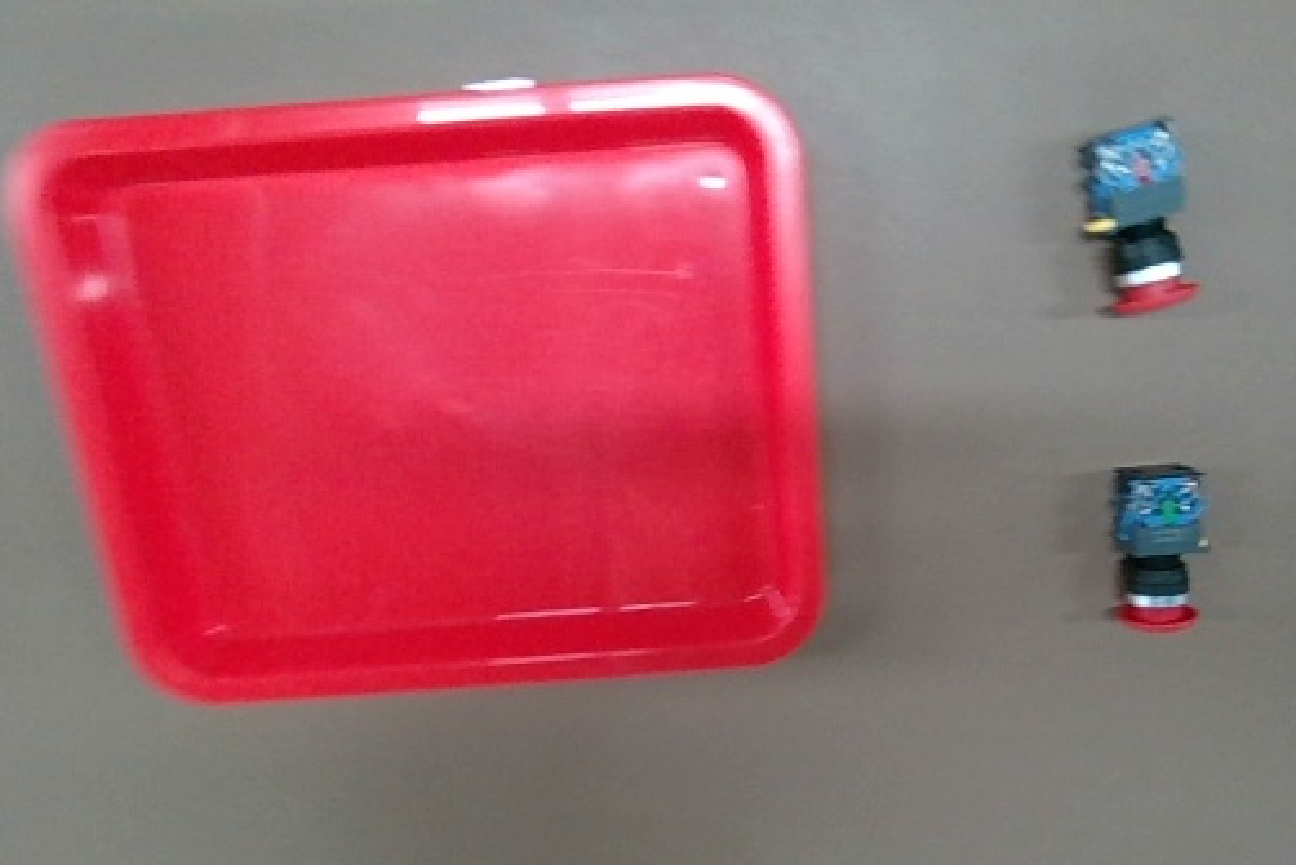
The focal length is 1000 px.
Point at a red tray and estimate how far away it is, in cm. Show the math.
Pixel: (435, 378)
Endpoints: (69, 419), (813, 361)
Apparent size = √((813 - 69)² + (419 - 361)²) = 746 px
Physical size ≈ 33.4 cm
Distance = focal length × physical size / apparent size = 1000 × 33.4 / 746 = 44.8 cm
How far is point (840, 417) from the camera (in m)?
0.481
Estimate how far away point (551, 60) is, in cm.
43.3
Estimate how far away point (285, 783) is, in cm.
53.0
